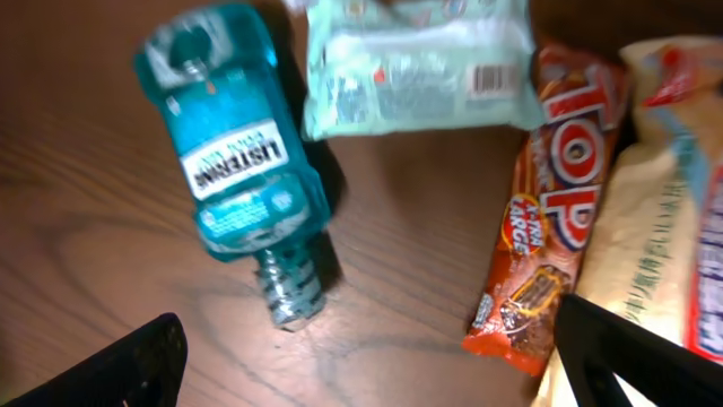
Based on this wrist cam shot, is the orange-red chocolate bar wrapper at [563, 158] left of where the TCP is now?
no
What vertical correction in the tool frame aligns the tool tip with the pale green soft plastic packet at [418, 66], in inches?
The up/down offset of the pale green soft plastic packet at [418, 66] from the tool axis, in the end effector's frame, is 2.2 in up.
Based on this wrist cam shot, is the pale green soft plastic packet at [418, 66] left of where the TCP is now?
no
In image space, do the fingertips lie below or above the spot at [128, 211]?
The fingertips appear below the spot at [128, 211] in the picture.
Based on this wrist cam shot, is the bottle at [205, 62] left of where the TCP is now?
yes
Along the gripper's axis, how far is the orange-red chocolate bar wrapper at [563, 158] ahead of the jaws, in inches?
In the gripper's forward direction, the gap from the tips to the orange-red chocolate bar wrapper at [563, 158] measures 4.2 in.
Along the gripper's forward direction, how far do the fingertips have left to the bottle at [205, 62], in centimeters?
Measured along the approach axis, the fingertips are short of the bottle at [205, 62] by 12.7 cm.
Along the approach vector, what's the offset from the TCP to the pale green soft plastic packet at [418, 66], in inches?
Measured along the approach axis, the fingertips are short of the pale green soft plastic packet at [418, 66] by 4.8 in.
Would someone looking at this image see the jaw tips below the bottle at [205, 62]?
Yes.
